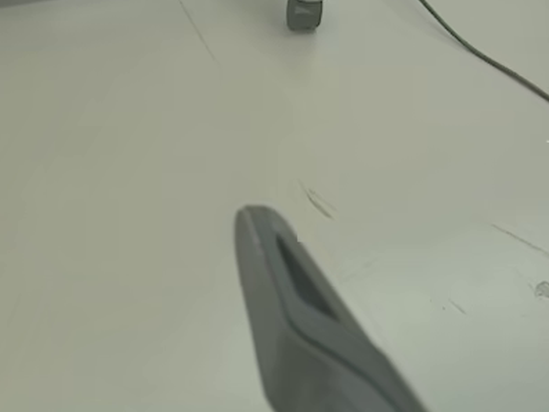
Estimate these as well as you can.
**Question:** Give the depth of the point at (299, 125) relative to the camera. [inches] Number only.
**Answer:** 30.4

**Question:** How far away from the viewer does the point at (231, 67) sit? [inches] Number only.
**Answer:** 33.3

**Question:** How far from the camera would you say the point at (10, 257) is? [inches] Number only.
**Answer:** 23.2

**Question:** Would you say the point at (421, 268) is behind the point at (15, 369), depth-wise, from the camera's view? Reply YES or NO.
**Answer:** YES.

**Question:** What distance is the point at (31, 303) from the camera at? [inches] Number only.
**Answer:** 21.9

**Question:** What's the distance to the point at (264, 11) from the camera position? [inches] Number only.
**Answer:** 37.2

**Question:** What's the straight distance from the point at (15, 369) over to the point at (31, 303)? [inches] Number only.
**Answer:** 2.6

